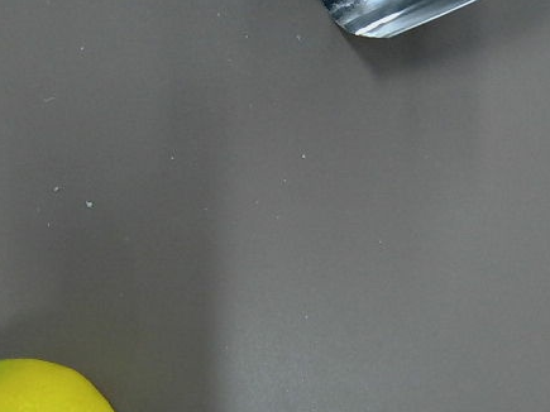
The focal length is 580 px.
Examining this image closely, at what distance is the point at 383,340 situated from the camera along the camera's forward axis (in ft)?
1.043

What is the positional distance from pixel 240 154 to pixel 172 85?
0.171 feet

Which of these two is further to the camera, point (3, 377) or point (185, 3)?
point (185, 3)

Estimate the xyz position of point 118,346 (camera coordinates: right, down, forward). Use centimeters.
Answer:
(-8.6, 7.7, 32.3)

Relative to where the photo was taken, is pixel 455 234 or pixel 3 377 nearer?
pixel 3 377

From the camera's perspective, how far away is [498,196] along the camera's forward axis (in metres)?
0.311

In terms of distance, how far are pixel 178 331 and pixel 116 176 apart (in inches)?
3.59

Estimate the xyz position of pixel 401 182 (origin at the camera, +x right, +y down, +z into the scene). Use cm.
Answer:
(6.8, -1.3, 31.2)

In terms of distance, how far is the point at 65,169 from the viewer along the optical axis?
0.317 metres

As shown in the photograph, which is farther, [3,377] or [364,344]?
[364,344]

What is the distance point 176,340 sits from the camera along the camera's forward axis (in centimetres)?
32.1

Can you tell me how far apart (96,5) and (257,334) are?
0.644 feet

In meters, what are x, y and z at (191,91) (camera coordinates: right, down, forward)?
(-0.045, -0.061, 0.312)

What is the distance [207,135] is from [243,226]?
53 millimetres

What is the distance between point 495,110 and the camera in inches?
12.10

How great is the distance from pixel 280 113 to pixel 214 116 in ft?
0.116

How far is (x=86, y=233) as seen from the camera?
0.319m

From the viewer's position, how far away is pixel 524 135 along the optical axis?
1.010ft

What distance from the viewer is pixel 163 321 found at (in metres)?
0.321

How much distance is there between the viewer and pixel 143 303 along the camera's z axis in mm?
321

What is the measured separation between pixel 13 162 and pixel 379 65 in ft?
0.669
